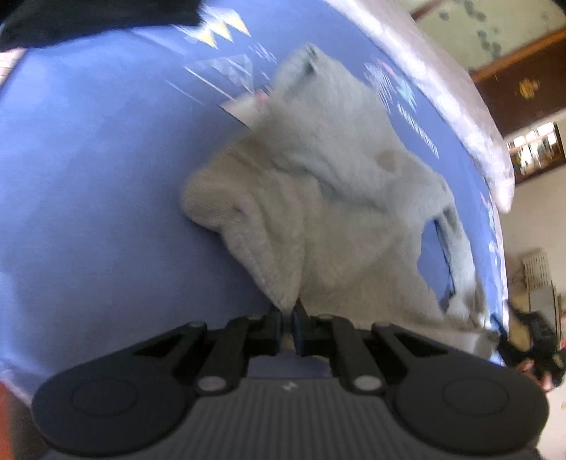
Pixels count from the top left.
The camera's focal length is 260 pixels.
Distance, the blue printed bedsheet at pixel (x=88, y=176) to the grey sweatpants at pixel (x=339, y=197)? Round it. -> Around 21 cm, point to point.
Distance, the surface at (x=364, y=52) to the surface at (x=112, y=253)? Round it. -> Around 66 cm, point to point.
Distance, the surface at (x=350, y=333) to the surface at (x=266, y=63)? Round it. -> Around 33 cm, point to point.
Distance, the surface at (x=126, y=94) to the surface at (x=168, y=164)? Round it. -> Around 8 cm, point to point.
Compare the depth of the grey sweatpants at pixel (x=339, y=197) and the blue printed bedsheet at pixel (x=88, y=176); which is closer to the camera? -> The blue printed bedsheet is in front.
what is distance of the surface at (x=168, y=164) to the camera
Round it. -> Approximately 18 cm.
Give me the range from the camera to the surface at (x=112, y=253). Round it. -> 14 cm, roughly.
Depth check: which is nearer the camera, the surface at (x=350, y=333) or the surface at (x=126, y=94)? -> the surface at (x=350, y=333)
